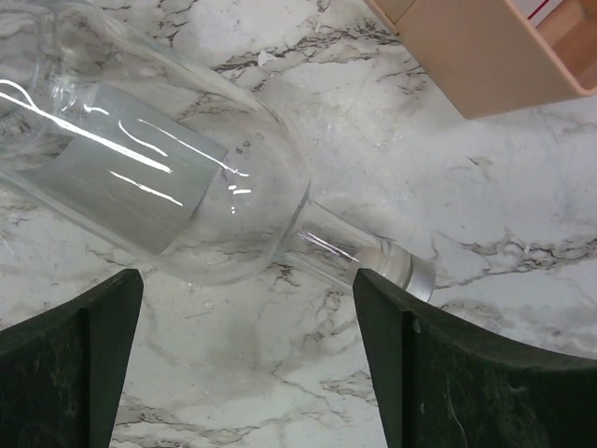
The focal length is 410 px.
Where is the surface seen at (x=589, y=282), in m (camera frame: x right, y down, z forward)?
(0.174, 0.035, 0.258)

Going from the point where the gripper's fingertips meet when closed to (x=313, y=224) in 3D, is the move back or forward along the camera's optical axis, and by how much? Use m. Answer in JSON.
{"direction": "forward", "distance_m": 0.084}

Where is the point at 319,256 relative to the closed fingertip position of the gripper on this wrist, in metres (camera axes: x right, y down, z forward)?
(0.030, -0.002, 0.084)

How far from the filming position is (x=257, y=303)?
248 millimetres

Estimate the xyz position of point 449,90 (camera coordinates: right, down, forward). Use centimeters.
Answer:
(8.1, -7.3, 22.7)

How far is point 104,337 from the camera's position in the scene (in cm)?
10.9

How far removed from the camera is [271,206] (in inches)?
8.61

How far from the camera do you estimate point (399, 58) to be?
23.1cm

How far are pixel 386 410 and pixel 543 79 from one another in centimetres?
13.5

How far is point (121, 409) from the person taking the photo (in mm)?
254

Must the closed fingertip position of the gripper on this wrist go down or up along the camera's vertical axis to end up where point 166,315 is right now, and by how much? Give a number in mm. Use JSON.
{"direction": "down", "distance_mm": 37}

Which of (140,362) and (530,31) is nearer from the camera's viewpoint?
(530,31)

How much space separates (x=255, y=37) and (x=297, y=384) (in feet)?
0.688

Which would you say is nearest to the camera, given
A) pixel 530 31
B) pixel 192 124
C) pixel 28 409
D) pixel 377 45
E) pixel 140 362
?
pixel 28 409

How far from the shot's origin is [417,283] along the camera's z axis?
0.230 metres

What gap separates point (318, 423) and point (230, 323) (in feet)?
0.288

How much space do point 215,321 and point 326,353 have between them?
7.2 centimetres

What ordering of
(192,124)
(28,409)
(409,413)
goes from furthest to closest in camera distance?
(192,124) → (409,413) → (28,409)

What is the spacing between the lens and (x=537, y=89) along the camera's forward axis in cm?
16.8

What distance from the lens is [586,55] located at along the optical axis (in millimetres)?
188

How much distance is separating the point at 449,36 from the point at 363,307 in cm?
13.2

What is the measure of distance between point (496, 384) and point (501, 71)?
15.6 cm

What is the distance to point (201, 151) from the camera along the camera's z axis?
203 mm

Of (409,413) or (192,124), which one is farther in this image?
(192,124)

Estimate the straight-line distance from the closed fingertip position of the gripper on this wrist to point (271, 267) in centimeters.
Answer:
9.7

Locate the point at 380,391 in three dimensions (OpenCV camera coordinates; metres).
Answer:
(0.024, 0.050, 0.122)

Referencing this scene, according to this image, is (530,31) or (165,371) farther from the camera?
(165,371)
